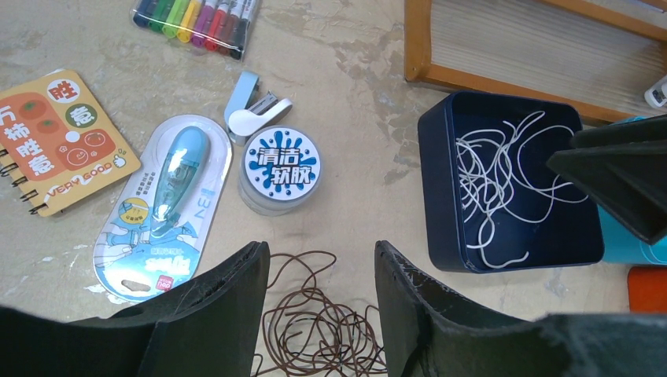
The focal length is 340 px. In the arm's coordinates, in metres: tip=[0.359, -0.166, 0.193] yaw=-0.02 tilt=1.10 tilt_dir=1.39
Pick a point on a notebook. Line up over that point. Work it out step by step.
Notebook: pixel (65, 151)
Where the gripper would land: (271, 263)
Error right in the picture ~ -0.171 m
Error up in the picture ~ 0.087 m
Picture right, in the arm's axes = (cos(yaw), sin(yaw)) = (cos(-0.02), sin(-0.02)) = (1.000, -0.020)
Picture up, in the arm's axes = (-sin(yaw), cos(yaw)) = (0.020, 1.000)
Move = error right * picture right + error up * picture up = -0.171 * (1.000, -0.020) + 0.087 * (0.020, 1.000) = (-0.169, 0.090) m
New position = tip + move = (0.359, -0.166) + (-0.169, 0.090) = (0.190, -0.076) m
Length of the move = sqrt((-0.169)**2 + 0.090**2) = 0.191 m
Lined up already (within 0.02 m)? 0.191 >= 0.02, so no
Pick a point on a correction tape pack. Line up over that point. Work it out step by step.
Correction tape pack: pixel (149, 245)
Where the gripper would land: (271, 263)
Error right in the picture ~ -0.103 m
Error up in the picture ~ 0.014 m
Picture right, in the arm's axes = (cos(yaw), sin(yaw)) = (cos(-0.02), sin(-0.02)) = (1.000, -0.020)
Picture up, in the arm's axes = (-sin(yaw), cos(yaw)) = (0.020, 1.000)
Move = error right * picture right + error up * picture up = -0.103 * (1.000, -0.020) + 0.014 * (0.020, 1.000) = (-0.103, 0.016) m
New position = tip + move = (0.359, -0.166) + (-0.103, 0.016) = (0.256, -0.150) m
Length of the move = sqrt((-0.103)**2 + 0.016**2) = 0.104 m
Lined up already (within 0.02 m)? 0.104 >= 0.02, so no
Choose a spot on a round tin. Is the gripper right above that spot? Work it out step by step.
Round tin: pixel (281, 162)
Where the gripper would land: (271, 263)
Error right in the picture ~ -0.004 m
Error up in the picture ~ 0.074 m
Picture right, in the arm's axes = (cos(yaw), sin(yaw)) = (cos(-0.02), sin(-0.02)) = (1.000, -0.020)
Picture up, in the arm's axes = (-sin(yaw), cos(yaw)) = (0.020, 1.000)
Move = error right * picture right + error up * picture up = -0.004 * (1.000, -0.020) + 0.074 * (0.020, 1.000) = (-0.003, 0.074) m
New position = tip + move = (0.359, -0.166) + (-0.003, 0.074) = (0.356, -0.092) m
Length of the move = sqrt((-0.003)**2 + 0.074**2) = 0.074 m
Lined up (within 0.02 m)? 0.074 >= 0.02, so no
